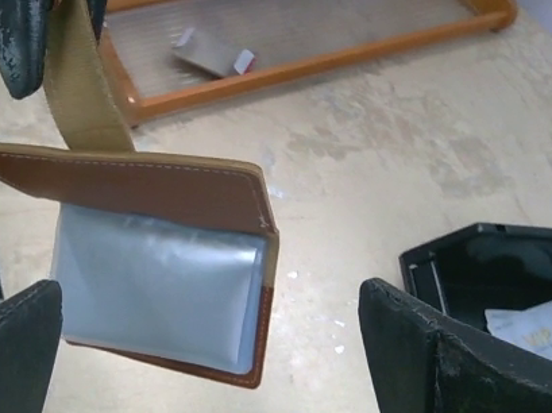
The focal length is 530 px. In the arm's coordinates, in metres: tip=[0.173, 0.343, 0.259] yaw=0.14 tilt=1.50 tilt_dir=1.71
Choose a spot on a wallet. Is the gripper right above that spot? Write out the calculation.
Wallet: pixel (166, 250)
Going straight down, the gripper lands at: (199, 356)
Gap right in the picture ~ -0.014 m
Gap up in the picture ~ 0.032 m
Picture right, in the arm's axes = (cos(yaw), sin(yaw)) = (cos(0.14), sin(0.14)) = (0.990, 0.140)
Picture up, in the arm's axes = (-sin(yaw), cos(yaw)) = (-0.140, 0.990)
Move = gap right * picture right + gap up * picture up = -0.014 * (0.990, 0.140) + 0.032 * (-0.140, 0.990) = (-0.018, 0.030) m
Target = tip + move = (0.173, 0.343) + (-0.018, 0.030) = (0.155, 0.373) m
Distance to move = sqrt((-0.018)**2 + 0.030**2) = 0.035 m
Lined up (within 0.02 m)? 0.035 >= 0.02, so no
